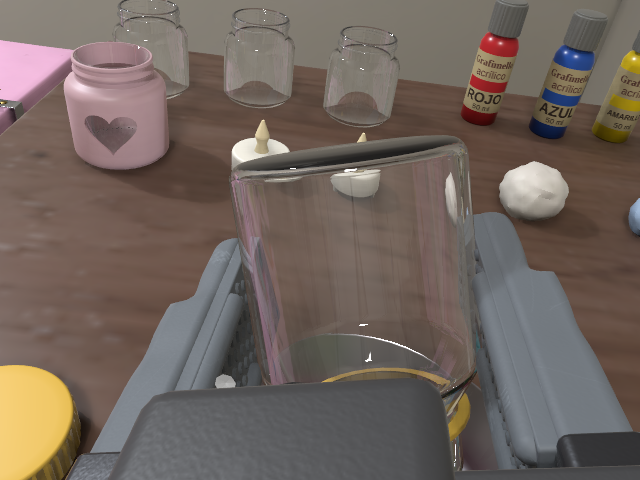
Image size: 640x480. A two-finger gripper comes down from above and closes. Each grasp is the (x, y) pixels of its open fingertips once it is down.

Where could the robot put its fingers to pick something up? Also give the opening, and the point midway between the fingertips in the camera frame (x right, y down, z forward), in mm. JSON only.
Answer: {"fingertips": [[468, 174], [597, 227]], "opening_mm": 84, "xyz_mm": [132, -25, 349]}

